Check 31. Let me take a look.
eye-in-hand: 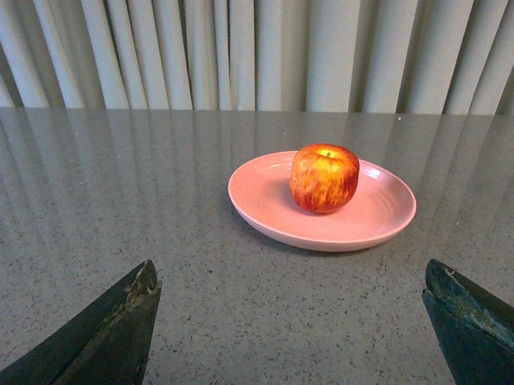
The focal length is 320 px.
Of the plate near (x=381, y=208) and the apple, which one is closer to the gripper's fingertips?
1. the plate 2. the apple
2. the apple

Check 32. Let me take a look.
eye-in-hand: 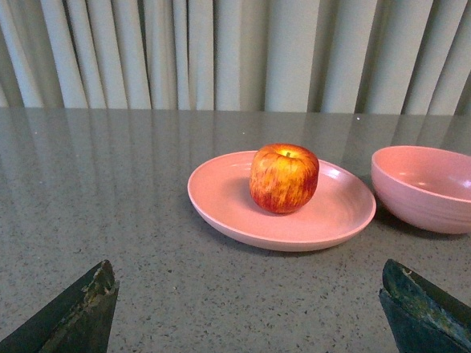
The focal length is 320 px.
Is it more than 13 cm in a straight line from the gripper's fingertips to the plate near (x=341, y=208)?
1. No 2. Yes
2. Yes

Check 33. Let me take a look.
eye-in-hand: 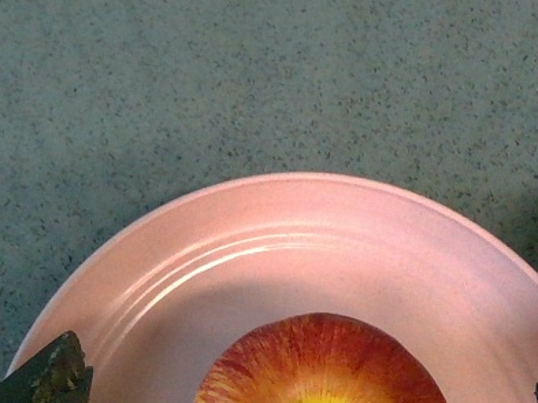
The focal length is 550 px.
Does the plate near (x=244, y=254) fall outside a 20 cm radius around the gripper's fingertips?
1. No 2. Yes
1. No

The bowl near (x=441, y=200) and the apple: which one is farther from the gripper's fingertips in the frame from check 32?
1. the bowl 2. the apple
1. the bowl

